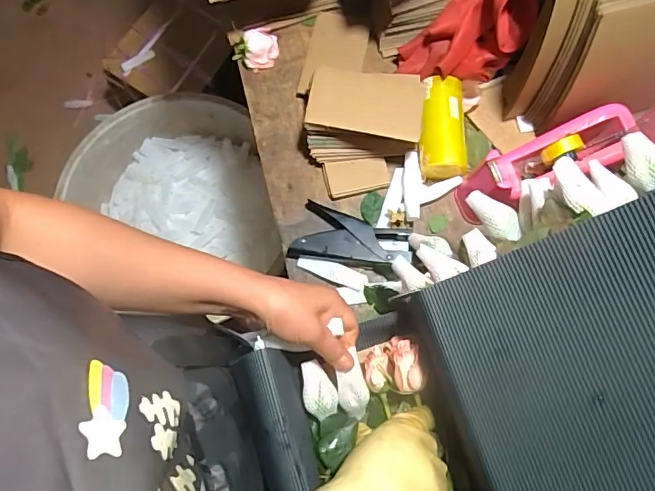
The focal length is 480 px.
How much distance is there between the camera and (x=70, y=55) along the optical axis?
1.772 metres

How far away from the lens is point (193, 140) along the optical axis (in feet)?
4.275

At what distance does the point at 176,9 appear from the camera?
134.3 cm

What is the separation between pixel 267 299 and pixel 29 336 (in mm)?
225

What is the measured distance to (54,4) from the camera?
1.834m

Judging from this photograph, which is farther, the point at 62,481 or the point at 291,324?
the point at 291,324

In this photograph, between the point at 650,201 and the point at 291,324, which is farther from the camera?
the point at 291,324

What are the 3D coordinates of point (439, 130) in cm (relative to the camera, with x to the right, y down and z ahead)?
(14.4, -14.5, 60.8)

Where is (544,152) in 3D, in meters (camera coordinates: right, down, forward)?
(0.258, -0.109, 0.553)

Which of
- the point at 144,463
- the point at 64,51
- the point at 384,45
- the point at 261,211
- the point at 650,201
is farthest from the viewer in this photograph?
the point at 64,51

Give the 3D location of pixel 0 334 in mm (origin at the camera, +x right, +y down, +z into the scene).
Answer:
(-145, 40, 231)

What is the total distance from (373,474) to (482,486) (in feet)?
0.421

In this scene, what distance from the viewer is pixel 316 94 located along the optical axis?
59.9 cm

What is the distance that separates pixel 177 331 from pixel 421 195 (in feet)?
1.122

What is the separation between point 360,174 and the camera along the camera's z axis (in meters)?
0.639

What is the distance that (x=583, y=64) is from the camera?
51.1 cm

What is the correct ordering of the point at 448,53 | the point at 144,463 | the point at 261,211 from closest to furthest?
the point at 144,463, the point at 448,53, the point at 261,211

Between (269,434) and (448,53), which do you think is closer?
(269,434)

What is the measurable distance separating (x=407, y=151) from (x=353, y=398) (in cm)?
32.2

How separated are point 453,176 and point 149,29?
1.041m

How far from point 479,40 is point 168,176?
35.66 inches

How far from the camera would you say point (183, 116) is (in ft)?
4.026

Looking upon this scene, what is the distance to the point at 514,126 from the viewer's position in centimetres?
64.8
